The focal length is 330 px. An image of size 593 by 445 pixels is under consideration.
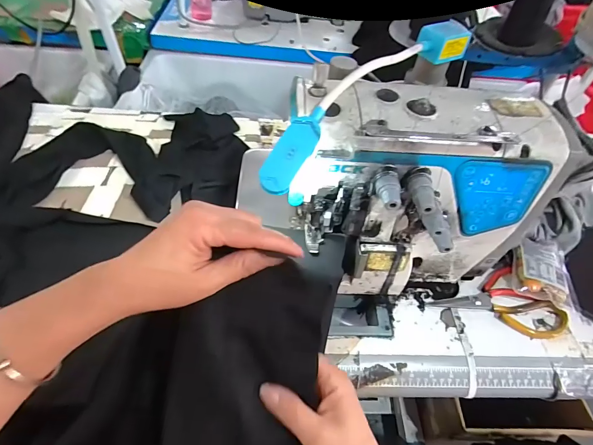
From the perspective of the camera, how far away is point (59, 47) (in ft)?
2.906

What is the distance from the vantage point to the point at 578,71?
0.842 meters

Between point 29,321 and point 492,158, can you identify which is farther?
point 492,158

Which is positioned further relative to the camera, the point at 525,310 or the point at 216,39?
the point at 216,39

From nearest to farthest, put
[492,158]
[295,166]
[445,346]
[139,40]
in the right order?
[295,166] → [492,158] → [445,346] → [139,40]

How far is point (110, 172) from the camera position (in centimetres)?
57.2

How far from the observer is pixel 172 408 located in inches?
11.84

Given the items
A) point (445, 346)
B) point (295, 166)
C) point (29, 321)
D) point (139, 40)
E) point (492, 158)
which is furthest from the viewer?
point (139, 40)

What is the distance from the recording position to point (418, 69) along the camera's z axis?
0.432m

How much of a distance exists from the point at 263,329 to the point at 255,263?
55mm

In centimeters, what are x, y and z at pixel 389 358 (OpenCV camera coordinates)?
(11.7, 17.0, 41.6)

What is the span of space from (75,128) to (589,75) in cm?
114.8

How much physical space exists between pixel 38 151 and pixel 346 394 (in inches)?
25.24

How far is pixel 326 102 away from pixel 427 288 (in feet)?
1.031

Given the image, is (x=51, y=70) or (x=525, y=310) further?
(x=51, y=70)

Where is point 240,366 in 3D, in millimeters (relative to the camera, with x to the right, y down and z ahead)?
(-44, 114, 263)

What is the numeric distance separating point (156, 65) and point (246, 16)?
318mm

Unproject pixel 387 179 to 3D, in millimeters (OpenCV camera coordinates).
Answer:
(89, -42, 326)

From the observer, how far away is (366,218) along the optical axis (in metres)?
0.372

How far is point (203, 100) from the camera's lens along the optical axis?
89.4cm

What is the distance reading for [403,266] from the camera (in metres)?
0.407

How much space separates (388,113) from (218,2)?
1.053 meters

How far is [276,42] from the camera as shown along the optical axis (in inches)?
37.11
